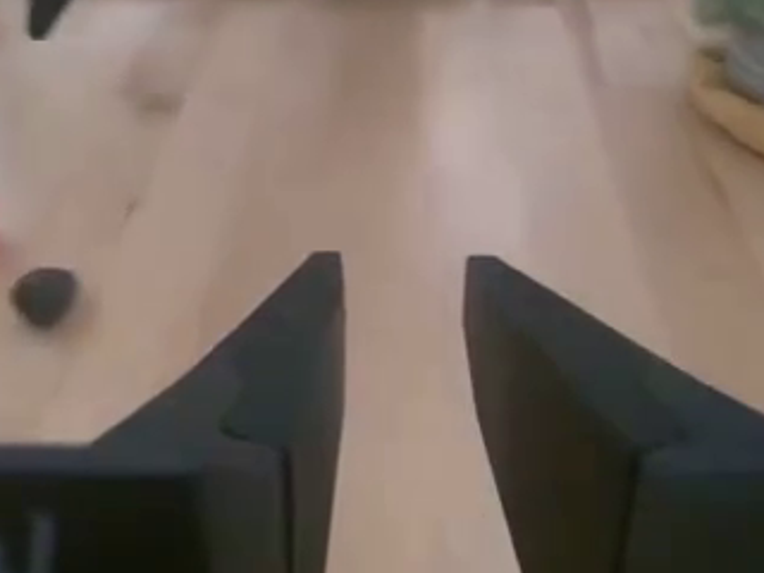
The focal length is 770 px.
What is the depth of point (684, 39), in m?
0.500
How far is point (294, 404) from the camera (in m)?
0.067
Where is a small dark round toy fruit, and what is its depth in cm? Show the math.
Position in the image: (44, 294)
Edge pixels: (22, 316), (68, 270)
Apparent size = √((68 − 22)² + (316 − 270)²) = 65 px
Real size ≈ 2.6 cm
Distance from the camera = focal length × real size ÷ apparent size = 770 × 2.6 ÷ 65 = 30.8 cm
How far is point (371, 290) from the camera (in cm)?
33.4
